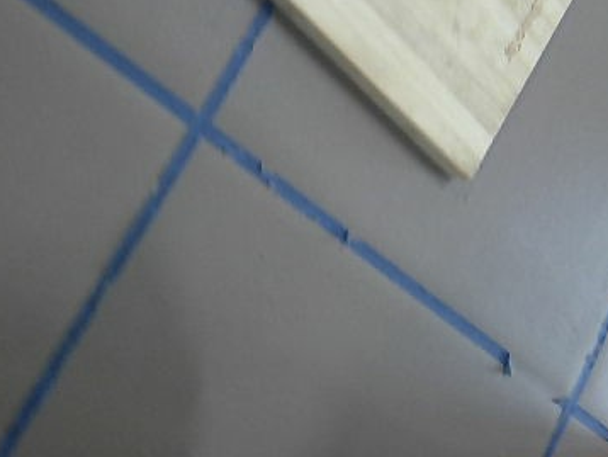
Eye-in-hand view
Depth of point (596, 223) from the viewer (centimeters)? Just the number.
64.5
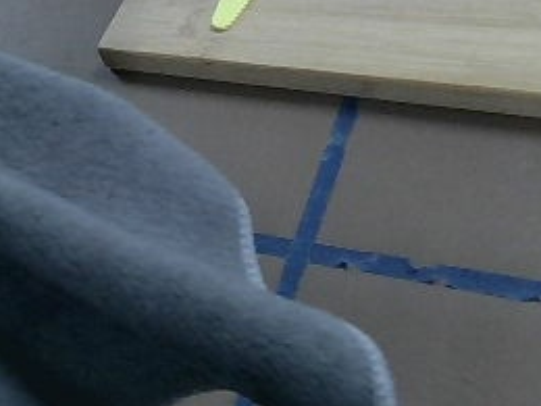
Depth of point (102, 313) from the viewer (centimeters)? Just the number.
20.7
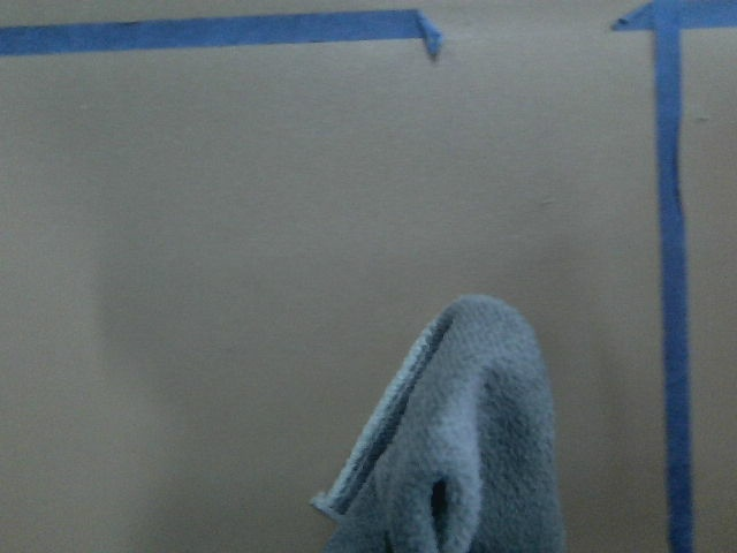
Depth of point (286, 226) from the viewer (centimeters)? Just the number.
18.9
